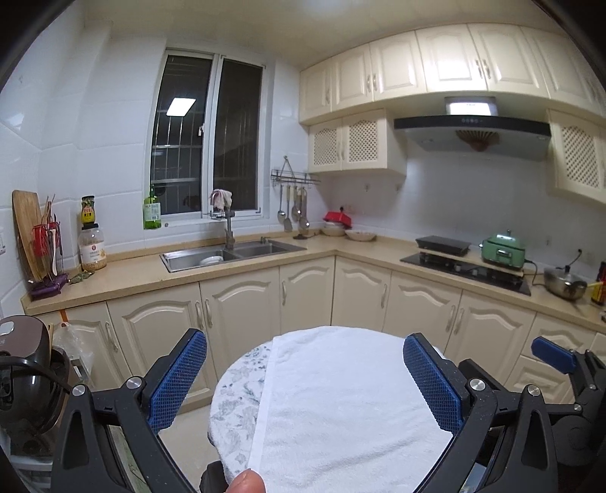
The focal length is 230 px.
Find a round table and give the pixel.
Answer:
[235, 383]

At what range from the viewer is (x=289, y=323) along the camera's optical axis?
52.39 inches

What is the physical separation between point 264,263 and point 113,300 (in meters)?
0.732

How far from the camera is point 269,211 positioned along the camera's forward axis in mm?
1832

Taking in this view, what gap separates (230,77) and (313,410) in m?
2.122

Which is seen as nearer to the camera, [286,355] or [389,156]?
[286,355]

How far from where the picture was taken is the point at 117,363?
75.2 centimetres

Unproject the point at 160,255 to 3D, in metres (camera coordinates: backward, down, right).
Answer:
(-1.204, -0.021, -0.815)

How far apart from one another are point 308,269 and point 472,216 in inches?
47.88

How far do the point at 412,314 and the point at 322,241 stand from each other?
2.611 feet

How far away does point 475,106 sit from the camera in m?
0.871

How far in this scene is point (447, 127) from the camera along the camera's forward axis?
101.3 cm

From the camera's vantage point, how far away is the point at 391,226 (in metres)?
1.912

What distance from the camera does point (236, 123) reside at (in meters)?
1.578

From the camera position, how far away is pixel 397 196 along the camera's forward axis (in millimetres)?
1810

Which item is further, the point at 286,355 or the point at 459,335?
the point at 459,335

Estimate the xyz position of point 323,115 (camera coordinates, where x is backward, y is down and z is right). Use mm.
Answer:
(-1780, -1240, 198)

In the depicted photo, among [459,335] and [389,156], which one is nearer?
[459,335]
